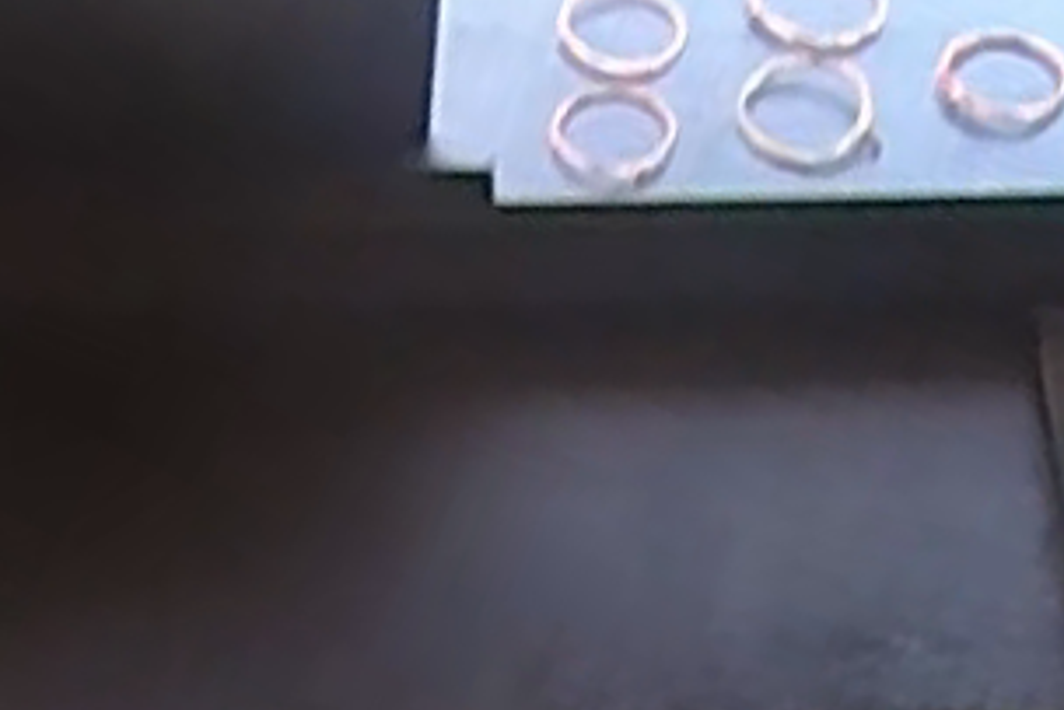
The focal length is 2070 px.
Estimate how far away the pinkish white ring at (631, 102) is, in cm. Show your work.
Edges: (547, 139), (677, 139)
Real size ≈ 5.7 cm
Apparent size = 677 − 547 = 130 px
Depth = focal length × real size ÷ apparent size = 2070 × 5.7 ÷ 130 = 90.8 cm
